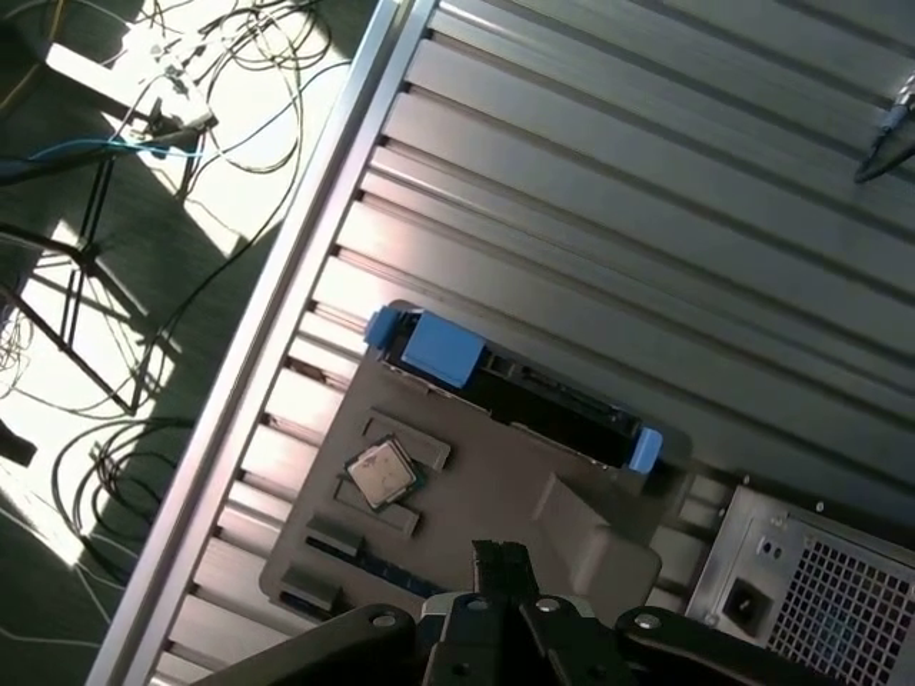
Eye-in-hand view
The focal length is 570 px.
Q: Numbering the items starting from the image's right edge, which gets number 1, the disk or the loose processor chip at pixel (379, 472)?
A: The disk
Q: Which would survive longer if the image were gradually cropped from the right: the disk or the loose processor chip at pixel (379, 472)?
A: The loose processor chip
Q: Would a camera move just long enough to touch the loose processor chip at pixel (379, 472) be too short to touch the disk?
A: No
